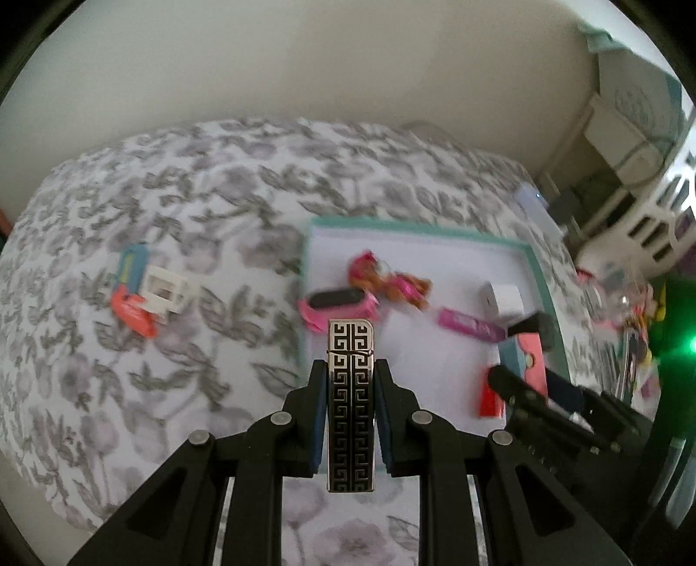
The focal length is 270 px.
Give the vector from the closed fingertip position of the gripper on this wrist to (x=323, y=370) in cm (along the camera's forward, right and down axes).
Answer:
(-2.5, -0.9, -0.6)

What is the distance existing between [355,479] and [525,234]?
41.2 centimetres

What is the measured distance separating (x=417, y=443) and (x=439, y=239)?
0.863 feet

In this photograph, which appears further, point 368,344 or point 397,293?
point 397,293

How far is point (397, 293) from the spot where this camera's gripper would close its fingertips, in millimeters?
110

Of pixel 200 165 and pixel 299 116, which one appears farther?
pixel 299 116

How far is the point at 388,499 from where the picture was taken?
180 mm

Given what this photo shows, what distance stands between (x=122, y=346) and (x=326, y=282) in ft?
0.752

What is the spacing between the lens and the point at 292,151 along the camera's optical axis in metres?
0.349

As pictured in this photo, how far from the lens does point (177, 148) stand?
0.338 m

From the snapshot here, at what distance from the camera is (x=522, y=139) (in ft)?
1.400

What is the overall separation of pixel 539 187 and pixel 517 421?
0.674 metres

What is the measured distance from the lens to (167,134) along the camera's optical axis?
360mm

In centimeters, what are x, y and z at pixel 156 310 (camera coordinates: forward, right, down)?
(20.4, -17.8, 1.0)

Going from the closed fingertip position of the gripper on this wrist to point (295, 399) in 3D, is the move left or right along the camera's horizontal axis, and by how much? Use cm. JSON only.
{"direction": "left", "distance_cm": 1.8}

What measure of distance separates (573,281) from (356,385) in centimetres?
43.8

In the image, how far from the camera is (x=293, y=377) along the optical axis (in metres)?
0.220

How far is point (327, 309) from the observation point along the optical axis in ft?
0.648

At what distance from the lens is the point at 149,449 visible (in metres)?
0.166

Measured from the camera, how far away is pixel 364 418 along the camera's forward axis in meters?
0.102

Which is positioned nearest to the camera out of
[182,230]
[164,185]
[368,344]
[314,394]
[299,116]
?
[314,394]

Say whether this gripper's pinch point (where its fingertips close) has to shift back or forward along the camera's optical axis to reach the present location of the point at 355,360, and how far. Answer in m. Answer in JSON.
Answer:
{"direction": "back", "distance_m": 0.021}

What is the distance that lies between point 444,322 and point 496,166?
0.392 metres

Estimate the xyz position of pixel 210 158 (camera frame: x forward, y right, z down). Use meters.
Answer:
(0.330, -0.209, -0.215)

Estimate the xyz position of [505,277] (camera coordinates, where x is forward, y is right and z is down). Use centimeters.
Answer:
(29.5, 20.0, -2.7)

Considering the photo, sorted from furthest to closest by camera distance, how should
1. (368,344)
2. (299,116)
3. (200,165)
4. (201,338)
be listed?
(299,116) > (200,165) > (201,338) > (368,344)

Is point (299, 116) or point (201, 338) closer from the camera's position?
point (201, 338)
